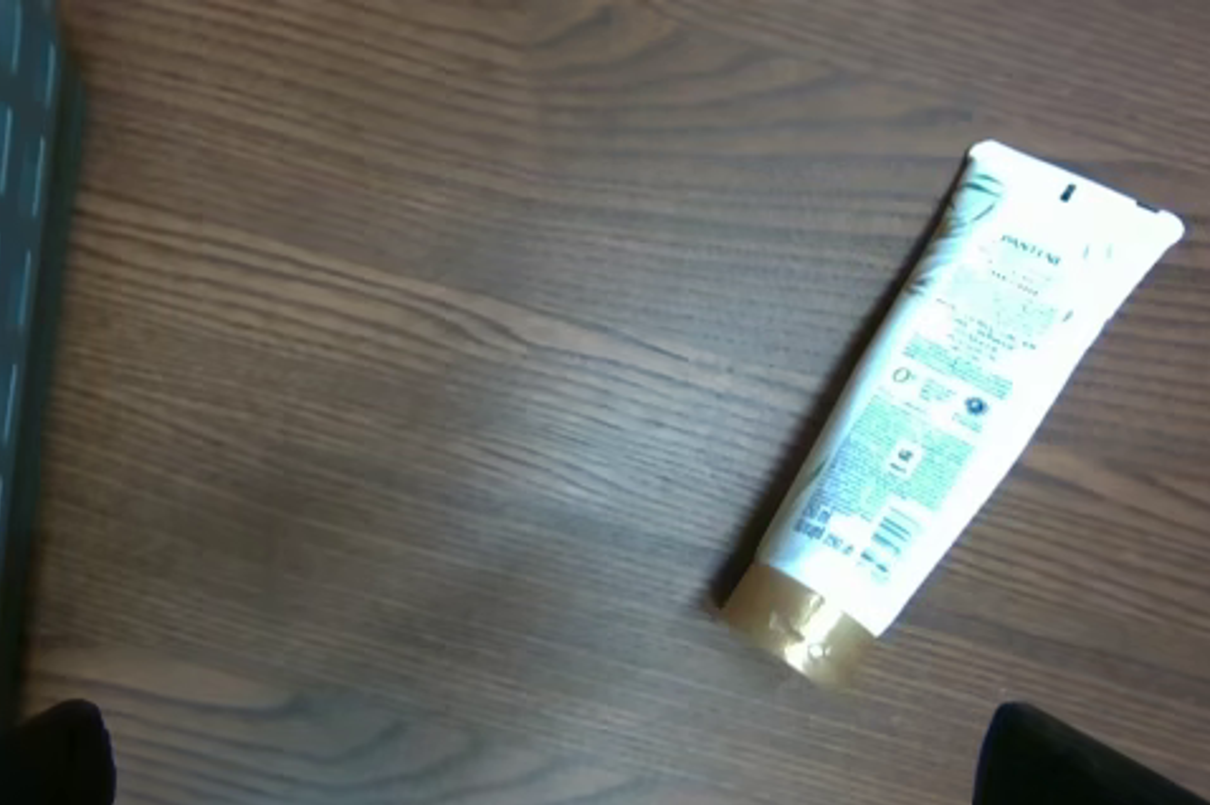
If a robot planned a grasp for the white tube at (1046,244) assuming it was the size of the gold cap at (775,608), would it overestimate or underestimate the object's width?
underestimate
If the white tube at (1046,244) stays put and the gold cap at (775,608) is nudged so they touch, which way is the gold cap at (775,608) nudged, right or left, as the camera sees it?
right
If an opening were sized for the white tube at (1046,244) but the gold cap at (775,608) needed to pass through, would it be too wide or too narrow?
too wide
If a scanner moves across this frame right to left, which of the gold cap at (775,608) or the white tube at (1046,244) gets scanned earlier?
the white tube
